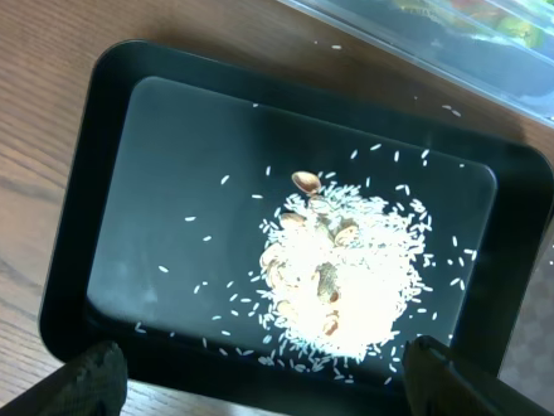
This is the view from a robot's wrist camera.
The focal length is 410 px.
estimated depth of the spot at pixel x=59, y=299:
0.236 m
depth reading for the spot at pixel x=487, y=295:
0.272 m
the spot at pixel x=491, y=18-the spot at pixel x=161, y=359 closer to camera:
the spot at pixel x=491, y=18
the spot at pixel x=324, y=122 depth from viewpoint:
0.265 m
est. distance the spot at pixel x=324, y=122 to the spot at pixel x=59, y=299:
0.195 m
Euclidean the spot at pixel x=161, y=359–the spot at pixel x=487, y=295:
0.218 m
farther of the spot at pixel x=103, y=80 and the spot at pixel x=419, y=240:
the spot at pixel x=419, y=240
